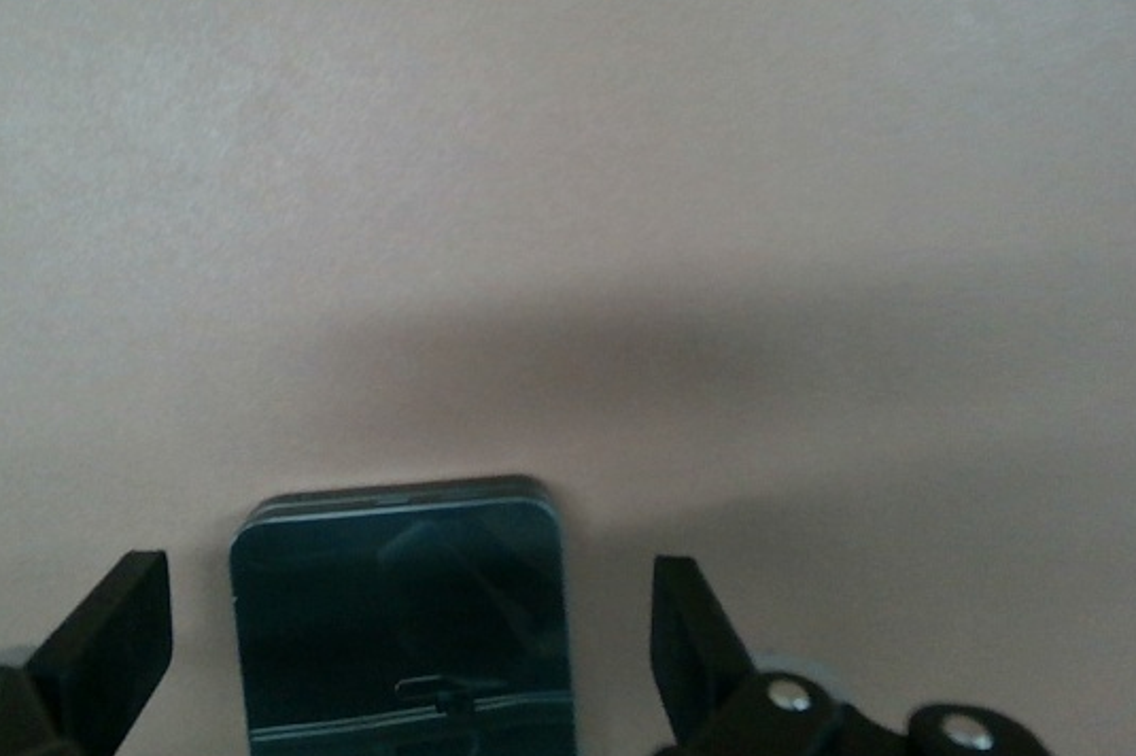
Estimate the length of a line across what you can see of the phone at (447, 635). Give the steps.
True size: about 6.9 cm
Endpoints: (240, 650), (564, 628)
Size in pixels = sqrt((564 - 240)^2 + (650 - 628)^2) = 325 px
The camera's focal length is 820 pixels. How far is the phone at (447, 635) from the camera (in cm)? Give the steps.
Distance from the camera = focal length * true size / size in pixels = 820 * 6.9 / 325 = 17.4 cm
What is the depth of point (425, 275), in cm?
18.7
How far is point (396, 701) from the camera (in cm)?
17.5
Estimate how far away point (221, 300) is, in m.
0.187
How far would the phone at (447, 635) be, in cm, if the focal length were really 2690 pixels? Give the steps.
Distance from the camera = focal length * true size / size in pixels = 2690 * 6.9 / 325 = 57.1 cm
